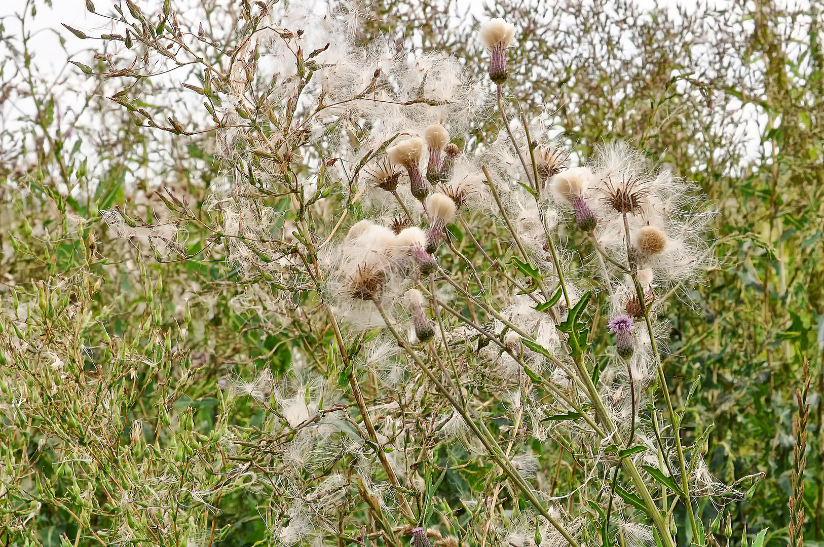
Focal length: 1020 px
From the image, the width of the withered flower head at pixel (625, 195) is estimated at 21mm.
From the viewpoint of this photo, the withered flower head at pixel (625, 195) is 456mm away.
